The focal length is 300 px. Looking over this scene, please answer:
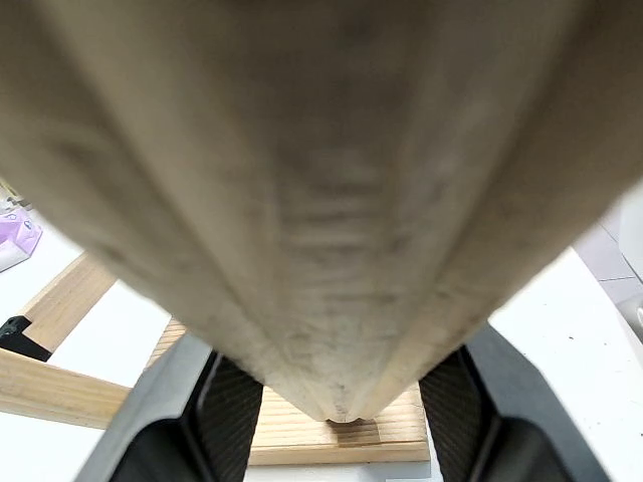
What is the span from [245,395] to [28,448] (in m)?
0.335

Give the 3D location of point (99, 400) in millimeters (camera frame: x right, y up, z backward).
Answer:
(-128, -77, -169)

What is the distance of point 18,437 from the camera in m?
0.271

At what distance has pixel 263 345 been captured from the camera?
6.1 cm

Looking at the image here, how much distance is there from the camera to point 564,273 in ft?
0.888

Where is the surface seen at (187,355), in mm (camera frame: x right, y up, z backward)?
(-30, -20, -64)

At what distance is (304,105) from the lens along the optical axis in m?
0.028

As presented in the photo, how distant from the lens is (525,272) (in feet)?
0.137

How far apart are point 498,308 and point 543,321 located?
24.2cm

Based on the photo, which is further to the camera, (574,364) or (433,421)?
(574,364)

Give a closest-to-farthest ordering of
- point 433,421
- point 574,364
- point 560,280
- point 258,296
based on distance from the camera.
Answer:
point 258,296 < point 433,421 < point 574,364 < point 560,280

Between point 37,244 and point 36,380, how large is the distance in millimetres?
571

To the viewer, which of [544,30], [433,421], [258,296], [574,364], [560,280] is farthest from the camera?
[560,280]

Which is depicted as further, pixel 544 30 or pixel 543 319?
pixel 543 319

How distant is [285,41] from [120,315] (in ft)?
1.398

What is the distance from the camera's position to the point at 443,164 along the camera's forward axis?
31 millimetres

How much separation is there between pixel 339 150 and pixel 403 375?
0.061 metres

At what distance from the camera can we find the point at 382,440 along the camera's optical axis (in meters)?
0.163

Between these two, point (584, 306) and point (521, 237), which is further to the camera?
point (584, 306)

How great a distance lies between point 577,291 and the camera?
0.255m

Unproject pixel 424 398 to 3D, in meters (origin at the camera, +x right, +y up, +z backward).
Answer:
(0.024, -0.036, -0.080)

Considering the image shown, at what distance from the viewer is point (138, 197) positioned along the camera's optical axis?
0.034m
